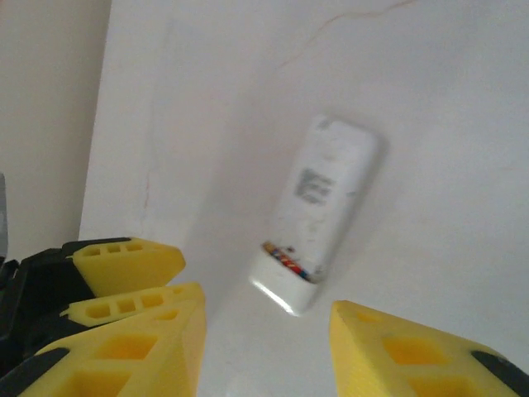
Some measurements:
<question>Is the gripper more to the left than the curved white battery cover at x=335, y=160 is?</question>
<answer>yes</answer>
